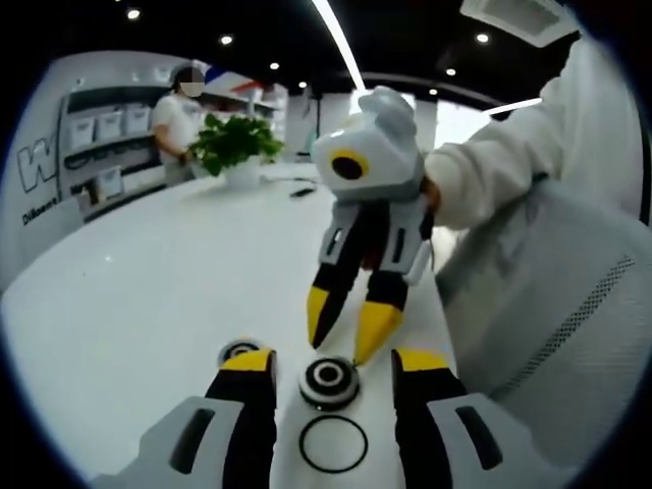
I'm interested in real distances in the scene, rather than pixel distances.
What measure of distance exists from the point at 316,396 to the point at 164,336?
6.31 inches

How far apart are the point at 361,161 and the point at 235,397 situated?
0.147m

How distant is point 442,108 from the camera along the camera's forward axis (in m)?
3.612

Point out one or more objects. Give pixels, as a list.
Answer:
- loose black rubber ring (331, 443)

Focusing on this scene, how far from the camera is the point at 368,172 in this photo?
0.142 meters

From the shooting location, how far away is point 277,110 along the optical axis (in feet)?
11.341

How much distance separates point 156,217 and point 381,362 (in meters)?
0.653

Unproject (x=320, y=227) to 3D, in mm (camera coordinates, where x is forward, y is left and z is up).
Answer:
(414, 20, 41)

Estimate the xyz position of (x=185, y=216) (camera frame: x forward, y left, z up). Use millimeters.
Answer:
(469, 376, 85)

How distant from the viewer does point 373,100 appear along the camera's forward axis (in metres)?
0.124

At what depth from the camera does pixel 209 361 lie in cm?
14.5

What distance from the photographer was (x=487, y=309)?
0.640 ft

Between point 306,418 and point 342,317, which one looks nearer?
point 306,418

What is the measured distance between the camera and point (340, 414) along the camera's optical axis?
11.8 centimetres

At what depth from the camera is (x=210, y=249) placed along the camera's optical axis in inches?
12.62

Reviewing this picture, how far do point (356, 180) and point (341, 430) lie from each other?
0.176 metres

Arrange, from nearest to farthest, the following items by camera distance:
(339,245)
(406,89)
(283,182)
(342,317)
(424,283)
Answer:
1. (339,245)
2. (342,317)
3. (424,283)
4. (283,182)
5. (406,89)

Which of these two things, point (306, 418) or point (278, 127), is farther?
point (278, 127)
